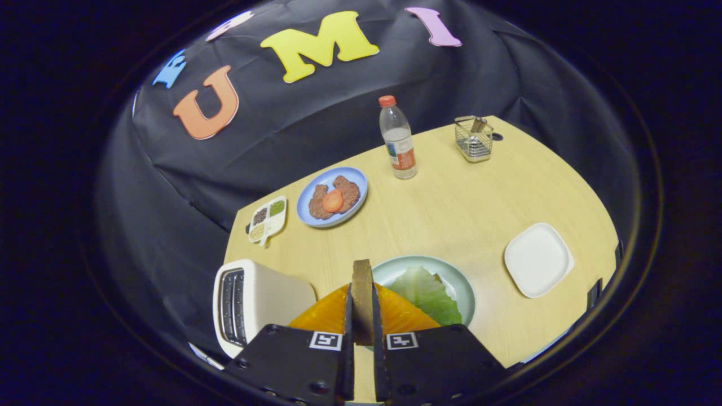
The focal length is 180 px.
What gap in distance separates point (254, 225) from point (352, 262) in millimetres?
368

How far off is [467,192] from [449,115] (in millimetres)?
555

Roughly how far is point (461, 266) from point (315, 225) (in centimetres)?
32.4

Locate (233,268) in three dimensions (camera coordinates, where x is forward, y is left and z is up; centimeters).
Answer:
(20.4, 20.3, -10.9)

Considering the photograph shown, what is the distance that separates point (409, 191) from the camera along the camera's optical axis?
0.424 meters

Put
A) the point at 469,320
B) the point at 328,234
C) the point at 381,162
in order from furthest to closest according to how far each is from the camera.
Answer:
the point at 381,162, the point at 328,234, the point at 469,320

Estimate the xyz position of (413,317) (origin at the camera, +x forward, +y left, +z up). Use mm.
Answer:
(85, -27, -75)

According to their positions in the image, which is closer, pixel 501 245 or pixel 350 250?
pixel 501 245

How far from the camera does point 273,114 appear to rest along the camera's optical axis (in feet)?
1.718

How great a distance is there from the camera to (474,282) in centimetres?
23.0

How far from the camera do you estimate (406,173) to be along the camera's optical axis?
0.434 metres

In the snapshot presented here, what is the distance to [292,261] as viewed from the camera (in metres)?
0.383

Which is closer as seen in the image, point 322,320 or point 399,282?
point 322,320

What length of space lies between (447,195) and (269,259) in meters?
0.475

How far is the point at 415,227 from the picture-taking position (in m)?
0.351

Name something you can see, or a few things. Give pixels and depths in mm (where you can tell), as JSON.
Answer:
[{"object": "greens", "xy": [426, 293], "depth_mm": 224}, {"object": "pale plate", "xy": [459, 279], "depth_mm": 229}, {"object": "clear plastic bottle", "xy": [398, 138]}, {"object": "wire caddy", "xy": [473, 138]}, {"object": "pale wooden table", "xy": [462, 208], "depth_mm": 341}, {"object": "white toaster", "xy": [256, 301], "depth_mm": 162}]

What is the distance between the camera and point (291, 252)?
405mm

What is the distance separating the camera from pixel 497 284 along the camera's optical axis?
208 mm
